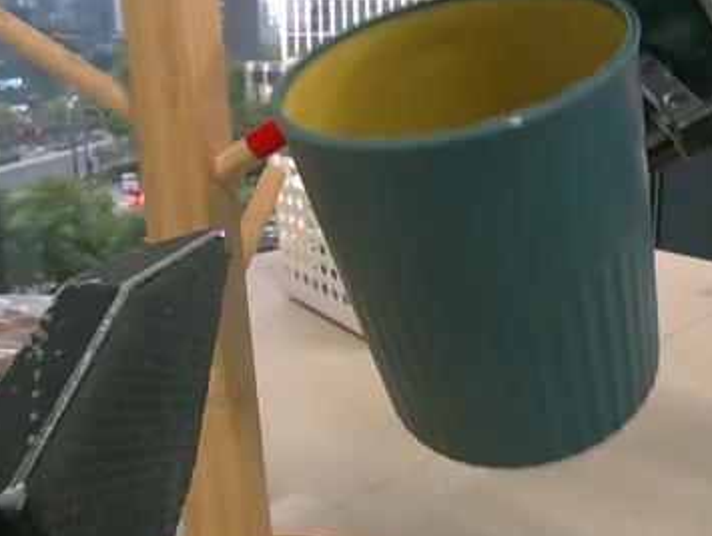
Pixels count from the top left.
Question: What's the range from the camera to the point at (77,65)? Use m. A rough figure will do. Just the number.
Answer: 0.23

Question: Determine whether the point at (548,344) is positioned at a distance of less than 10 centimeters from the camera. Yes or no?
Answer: no

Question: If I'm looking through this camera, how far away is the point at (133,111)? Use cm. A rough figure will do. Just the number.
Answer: 22

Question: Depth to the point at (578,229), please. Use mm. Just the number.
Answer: 159

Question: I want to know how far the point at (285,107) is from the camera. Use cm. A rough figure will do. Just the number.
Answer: 18

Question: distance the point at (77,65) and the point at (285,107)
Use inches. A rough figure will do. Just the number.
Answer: 3

